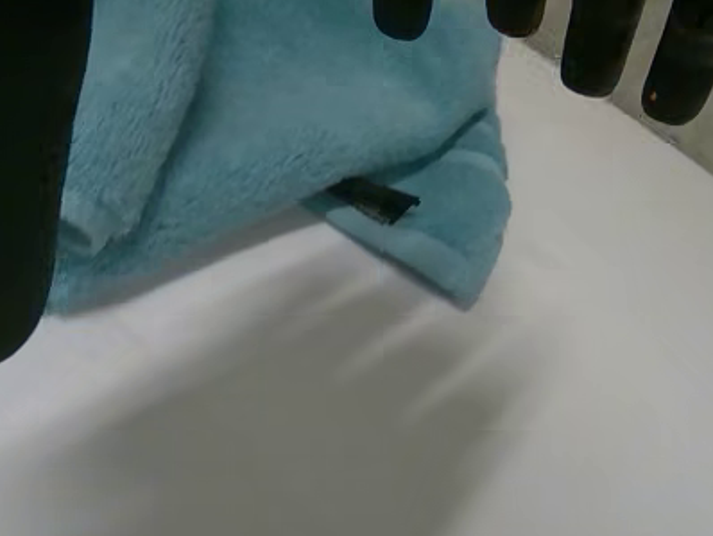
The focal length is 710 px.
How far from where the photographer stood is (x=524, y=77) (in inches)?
22.85

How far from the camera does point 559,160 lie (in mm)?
496

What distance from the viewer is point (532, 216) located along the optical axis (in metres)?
0.427

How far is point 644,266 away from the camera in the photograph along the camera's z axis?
1.453 ft

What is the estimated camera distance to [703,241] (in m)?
0.494

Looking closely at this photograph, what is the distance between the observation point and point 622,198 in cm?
49.3

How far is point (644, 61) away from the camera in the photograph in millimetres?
598

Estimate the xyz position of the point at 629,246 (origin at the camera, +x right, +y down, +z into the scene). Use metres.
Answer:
(0.177, -0.014, 0.451)

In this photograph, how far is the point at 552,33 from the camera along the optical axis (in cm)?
63.5

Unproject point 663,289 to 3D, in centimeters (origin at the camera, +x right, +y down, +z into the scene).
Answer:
(19.1, 1.3, 43.2)

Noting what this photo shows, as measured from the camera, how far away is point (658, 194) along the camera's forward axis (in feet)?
1.700

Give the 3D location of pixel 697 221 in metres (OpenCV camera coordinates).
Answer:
(0.251, -0.034, 0.511)
